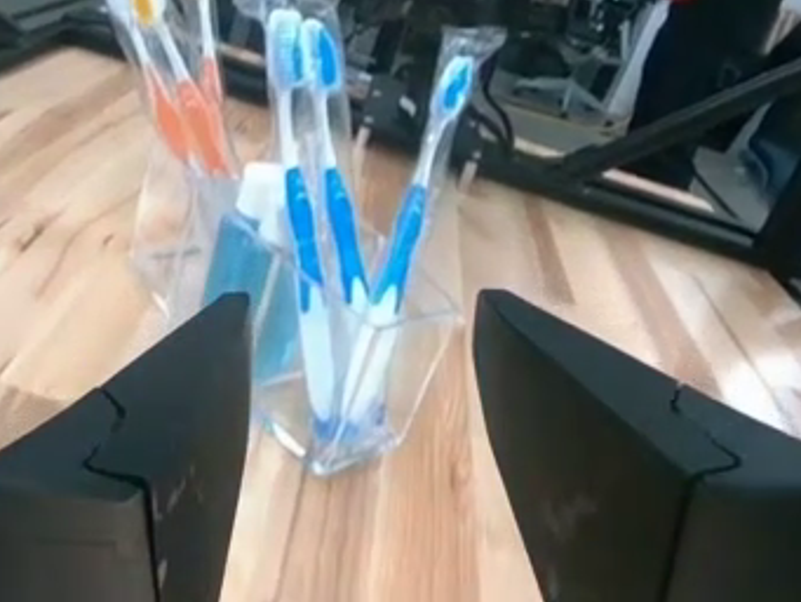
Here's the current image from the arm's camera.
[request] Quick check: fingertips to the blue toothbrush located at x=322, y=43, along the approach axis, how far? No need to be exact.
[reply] 9 in
